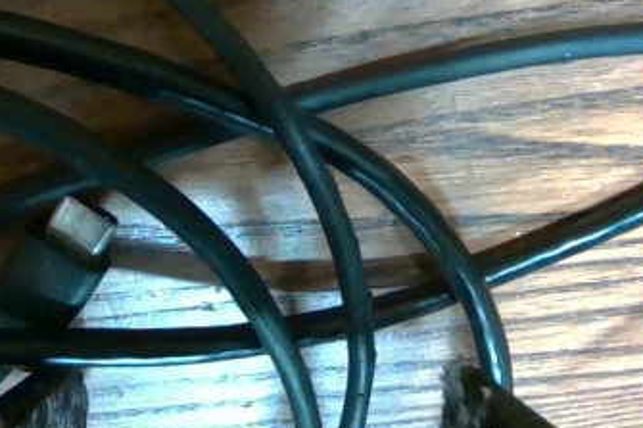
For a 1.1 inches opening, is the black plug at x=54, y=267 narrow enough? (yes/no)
Yes
